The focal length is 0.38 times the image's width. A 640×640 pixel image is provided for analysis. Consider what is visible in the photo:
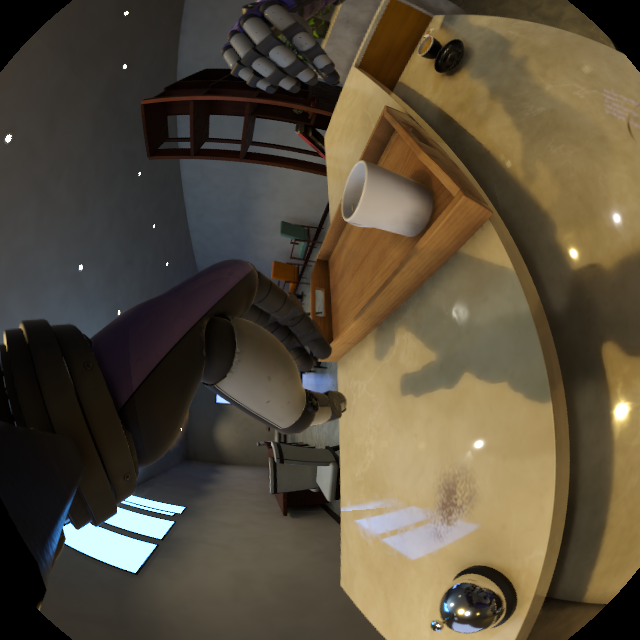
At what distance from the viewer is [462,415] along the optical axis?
0.198 m

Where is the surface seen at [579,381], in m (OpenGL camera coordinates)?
(0.365, -0.086, -0.194)

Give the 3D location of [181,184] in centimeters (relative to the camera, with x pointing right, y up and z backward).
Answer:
(-281.0, 274.9, -385.9)

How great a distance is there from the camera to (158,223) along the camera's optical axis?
10.940 ft

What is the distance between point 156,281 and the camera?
3.738m

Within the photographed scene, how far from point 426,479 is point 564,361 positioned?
10.48 inches

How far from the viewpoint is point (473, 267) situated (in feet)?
0.675

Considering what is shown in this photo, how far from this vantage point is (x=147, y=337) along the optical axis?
82 mm

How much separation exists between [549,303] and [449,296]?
0.219 metres

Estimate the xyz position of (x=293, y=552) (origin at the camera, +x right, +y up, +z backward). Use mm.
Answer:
(-263, -2311, -1629)

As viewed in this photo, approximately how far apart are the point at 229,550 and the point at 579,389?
9.292 feet

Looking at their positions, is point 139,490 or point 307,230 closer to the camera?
point 139,490

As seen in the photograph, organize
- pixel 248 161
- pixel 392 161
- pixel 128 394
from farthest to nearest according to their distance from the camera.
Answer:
pixel 248 161
pixel 392 161
pixel 128 394

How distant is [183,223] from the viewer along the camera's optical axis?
4599 mm

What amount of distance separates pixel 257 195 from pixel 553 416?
526.1 centimetres

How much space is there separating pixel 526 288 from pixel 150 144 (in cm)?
199.2

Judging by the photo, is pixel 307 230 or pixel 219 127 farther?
pixel 307 230

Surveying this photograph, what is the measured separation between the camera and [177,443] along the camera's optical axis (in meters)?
5.165

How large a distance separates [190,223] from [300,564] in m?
6.414

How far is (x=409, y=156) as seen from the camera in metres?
0.302

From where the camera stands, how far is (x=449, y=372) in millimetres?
227

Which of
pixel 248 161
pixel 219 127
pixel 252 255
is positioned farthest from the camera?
pixel 252 255

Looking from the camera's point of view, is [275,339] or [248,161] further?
[248,161]
